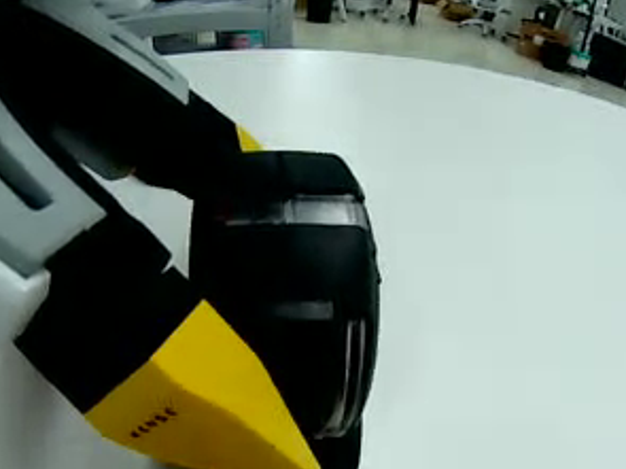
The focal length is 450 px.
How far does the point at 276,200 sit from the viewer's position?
0.104 m

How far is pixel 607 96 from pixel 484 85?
3.963m

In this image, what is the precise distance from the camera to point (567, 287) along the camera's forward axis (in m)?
0.216

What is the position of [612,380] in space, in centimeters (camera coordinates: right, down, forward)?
(14.2, 6.1, 16.9)

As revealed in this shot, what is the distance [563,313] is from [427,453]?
113 mm

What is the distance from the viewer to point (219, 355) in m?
0.076

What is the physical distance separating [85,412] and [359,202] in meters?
0.076

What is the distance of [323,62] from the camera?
1.518ft

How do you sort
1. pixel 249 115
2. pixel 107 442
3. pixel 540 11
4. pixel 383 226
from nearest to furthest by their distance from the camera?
pixel 107 442
pixel 383 226
pixel 249 115
pixel 540 11

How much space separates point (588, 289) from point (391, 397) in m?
0.142

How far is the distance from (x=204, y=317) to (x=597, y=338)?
7.85 inches

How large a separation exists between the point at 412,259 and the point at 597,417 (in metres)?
0.116

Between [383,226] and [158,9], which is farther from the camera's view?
[158,9]

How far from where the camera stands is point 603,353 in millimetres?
181

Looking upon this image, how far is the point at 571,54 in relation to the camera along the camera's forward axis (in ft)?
11.888

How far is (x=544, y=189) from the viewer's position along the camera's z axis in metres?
0.295

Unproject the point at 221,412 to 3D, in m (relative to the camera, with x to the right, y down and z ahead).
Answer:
(-0.015, 0.030, 0.070)

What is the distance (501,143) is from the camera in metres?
0.347

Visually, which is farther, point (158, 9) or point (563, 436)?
point (158, 9)

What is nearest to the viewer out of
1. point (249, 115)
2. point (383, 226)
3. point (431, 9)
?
point (383, 226)

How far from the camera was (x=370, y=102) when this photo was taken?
0.378 metres

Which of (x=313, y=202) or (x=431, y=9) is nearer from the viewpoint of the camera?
(x=313, y=202)

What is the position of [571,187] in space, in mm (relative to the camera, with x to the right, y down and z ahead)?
(198, -44, 306)
